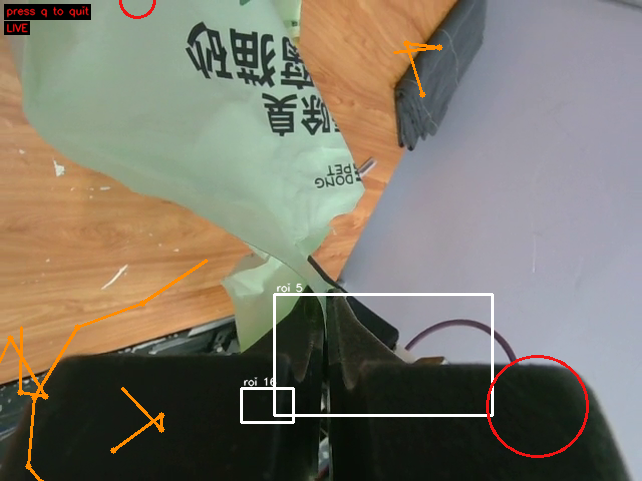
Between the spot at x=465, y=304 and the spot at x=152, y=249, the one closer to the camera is the spot at x=152, y=249.
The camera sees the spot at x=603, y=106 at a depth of 674 mm.
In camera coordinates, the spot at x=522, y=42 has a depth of 732 mm.
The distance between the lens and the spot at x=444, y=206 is 821 mm.
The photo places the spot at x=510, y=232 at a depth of 763 mm.
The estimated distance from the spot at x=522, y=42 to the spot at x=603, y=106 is 190 mm.
